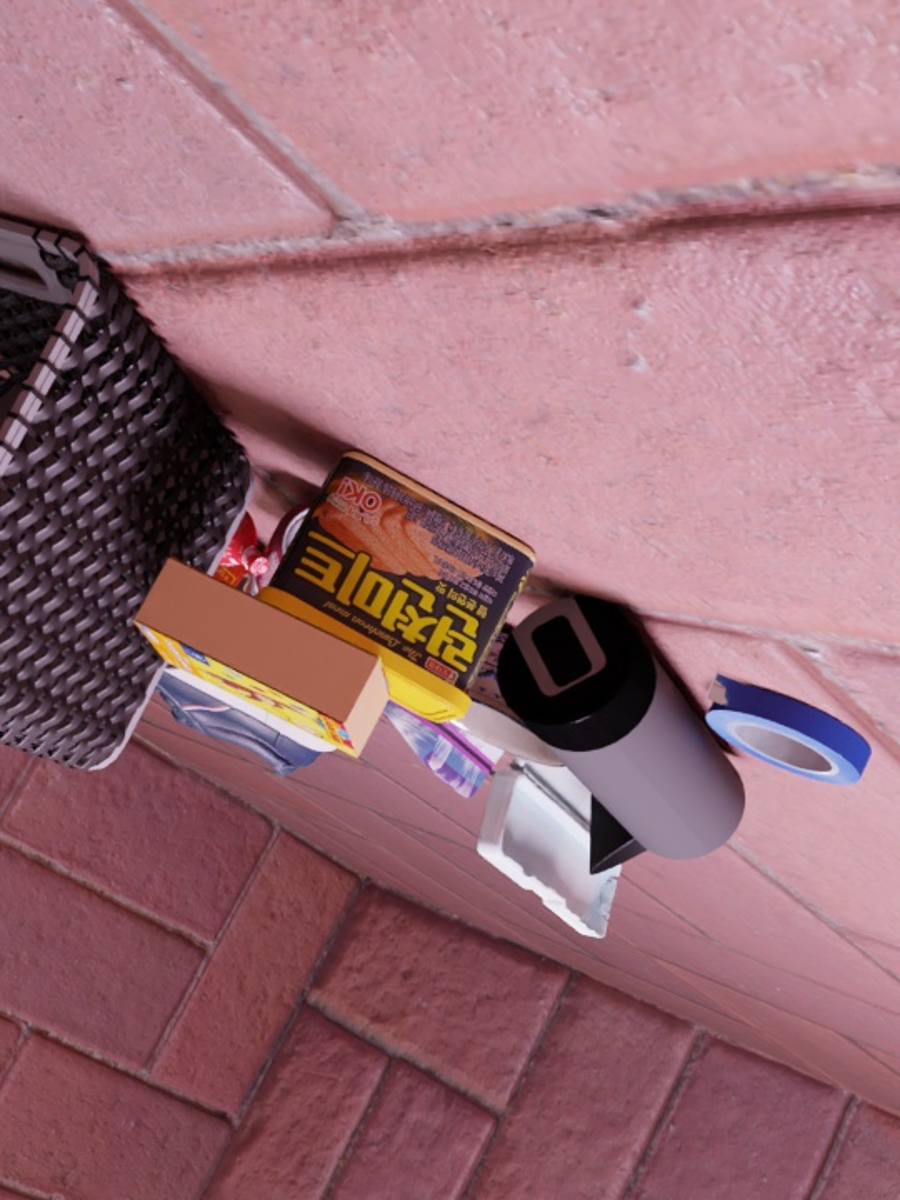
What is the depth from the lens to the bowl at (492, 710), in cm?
104.3
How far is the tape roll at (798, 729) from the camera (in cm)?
89.2
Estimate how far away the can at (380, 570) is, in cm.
86.0
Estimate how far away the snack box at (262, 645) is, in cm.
83.7
